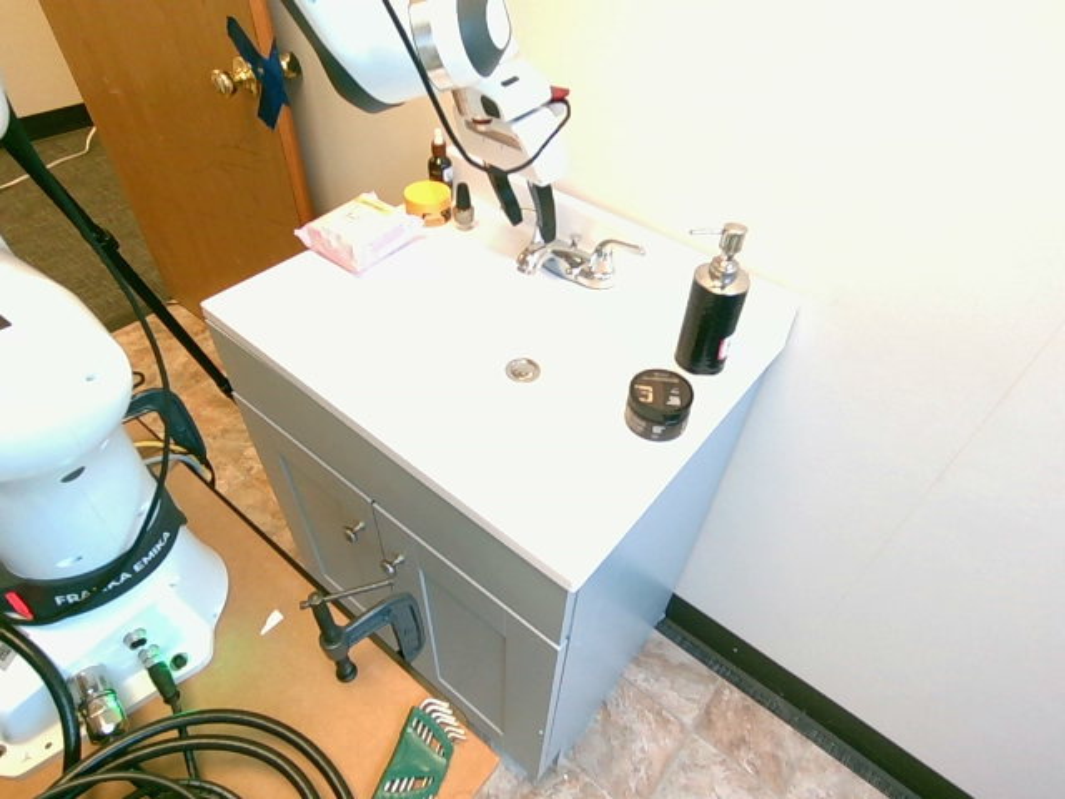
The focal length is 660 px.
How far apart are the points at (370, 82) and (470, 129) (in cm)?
21.1
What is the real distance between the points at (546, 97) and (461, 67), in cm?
11.6
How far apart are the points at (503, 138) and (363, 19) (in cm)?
20.2
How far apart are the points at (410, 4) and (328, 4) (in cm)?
7.4
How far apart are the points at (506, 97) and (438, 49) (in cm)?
10.1
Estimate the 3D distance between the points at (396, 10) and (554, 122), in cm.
19.4
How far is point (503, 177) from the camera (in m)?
0.865
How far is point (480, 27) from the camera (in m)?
0.613
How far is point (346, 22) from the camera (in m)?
0.622
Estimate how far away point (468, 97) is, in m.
0.734
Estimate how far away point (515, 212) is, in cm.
89.6
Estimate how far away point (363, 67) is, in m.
0.640
